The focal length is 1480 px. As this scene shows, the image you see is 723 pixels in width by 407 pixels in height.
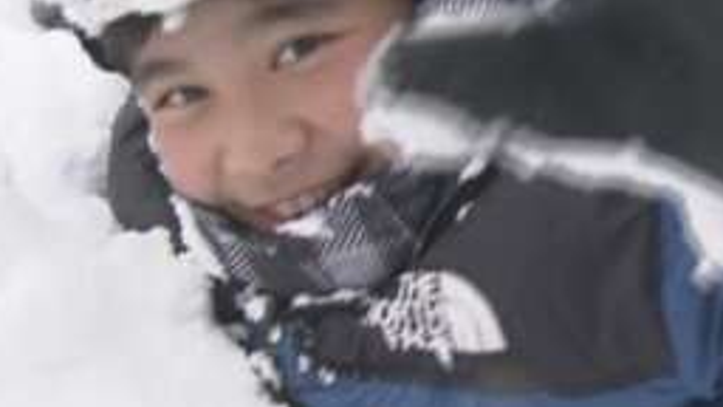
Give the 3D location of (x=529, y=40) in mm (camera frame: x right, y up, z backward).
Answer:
(43, 42, -378)

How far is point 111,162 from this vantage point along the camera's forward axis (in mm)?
916

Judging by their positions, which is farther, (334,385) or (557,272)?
(334,385)

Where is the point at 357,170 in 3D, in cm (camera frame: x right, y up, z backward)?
(0, 2, -70)

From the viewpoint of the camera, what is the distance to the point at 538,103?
1.26 ft

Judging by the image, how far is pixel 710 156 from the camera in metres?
0.37

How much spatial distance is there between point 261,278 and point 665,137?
17.5 inches

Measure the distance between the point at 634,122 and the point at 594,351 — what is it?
0.27m

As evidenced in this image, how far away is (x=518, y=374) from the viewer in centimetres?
68

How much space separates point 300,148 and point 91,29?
0.12 metres

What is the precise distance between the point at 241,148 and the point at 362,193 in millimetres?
62

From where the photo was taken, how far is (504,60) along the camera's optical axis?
0.38 metres

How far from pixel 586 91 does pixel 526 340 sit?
0.98 ft

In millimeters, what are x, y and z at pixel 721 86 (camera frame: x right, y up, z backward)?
(89, 29, -360)

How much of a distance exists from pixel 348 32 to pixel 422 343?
0.52ft

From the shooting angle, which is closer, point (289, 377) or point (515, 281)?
point (515, 281)

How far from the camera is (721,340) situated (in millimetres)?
590

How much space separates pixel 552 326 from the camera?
64 centimetres

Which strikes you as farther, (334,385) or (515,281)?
(334,385)

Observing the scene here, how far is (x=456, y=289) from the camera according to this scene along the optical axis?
690 millimetres

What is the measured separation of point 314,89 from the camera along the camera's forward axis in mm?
663
